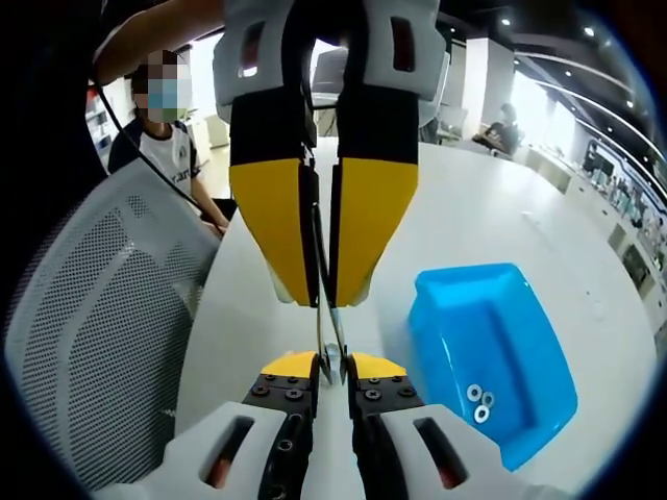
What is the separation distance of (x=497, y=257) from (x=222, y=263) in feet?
1.191

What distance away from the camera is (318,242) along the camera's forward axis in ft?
0.227

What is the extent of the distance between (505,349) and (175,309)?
34.1 centimetres

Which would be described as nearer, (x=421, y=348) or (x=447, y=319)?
(x=421, y=348)

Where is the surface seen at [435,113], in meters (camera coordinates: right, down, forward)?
(0.029, -0.042, 0.051)

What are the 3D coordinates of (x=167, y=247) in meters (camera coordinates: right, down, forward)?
(-0.187, -0.008, 0.192)

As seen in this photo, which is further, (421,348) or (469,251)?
(469,251)

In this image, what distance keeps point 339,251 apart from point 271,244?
19 mm

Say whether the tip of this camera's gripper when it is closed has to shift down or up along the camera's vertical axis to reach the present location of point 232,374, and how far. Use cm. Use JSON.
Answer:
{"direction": "down", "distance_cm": 3.6}

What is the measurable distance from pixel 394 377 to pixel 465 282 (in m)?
0.131

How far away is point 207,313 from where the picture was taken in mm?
188

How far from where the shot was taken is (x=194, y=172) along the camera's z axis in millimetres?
700

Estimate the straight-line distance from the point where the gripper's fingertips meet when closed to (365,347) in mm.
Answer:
52

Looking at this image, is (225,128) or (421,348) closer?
(421,348)

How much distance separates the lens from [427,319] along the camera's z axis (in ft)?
0.483

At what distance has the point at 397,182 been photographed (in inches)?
2.13

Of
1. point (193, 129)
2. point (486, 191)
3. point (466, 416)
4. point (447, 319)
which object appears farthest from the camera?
point (193, 129)

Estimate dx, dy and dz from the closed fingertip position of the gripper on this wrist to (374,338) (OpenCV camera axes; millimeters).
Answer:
(29, 9, 52)

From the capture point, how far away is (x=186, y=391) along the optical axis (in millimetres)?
127

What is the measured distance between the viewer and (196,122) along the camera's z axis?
7.558 feet

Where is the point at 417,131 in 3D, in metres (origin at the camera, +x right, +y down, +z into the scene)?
(0.022, -0.033, 0.050)

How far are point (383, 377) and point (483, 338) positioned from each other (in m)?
0.153

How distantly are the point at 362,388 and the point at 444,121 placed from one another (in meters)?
3.562

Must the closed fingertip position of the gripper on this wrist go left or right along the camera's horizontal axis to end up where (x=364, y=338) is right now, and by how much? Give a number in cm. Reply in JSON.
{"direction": "right", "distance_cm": 2.0}

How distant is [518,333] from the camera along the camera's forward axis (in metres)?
0.149

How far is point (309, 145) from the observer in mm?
63

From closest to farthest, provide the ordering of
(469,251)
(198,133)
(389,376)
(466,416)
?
1. (389,376)
2. (466,416)
3. (469,251)
4. (198,133)
